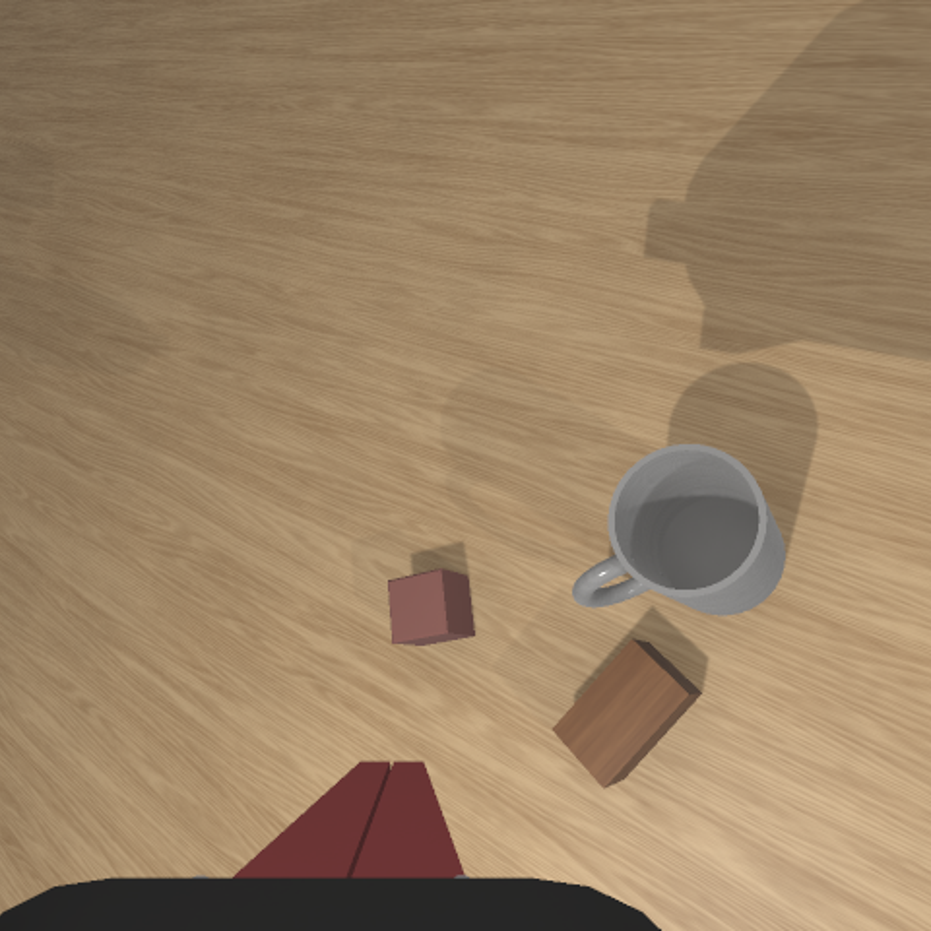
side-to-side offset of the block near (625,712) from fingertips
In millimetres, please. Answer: right by 90 millimetres
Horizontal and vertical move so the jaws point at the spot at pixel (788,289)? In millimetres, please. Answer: right by 196 millimetres and up by 143 millimetres
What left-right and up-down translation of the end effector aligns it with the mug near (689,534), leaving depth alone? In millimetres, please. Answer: right by 134 millimetres and up by 4 millimetres
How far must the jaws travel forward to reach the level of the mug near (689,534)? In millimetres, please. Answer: 253 millimetres
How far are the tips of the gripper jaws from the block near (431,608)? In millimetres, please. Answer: 273 millimetres
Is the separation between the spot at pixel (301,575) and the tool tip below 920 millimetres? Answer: yes
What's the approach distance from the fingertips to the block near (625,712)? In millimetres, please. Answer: 203 millimetres
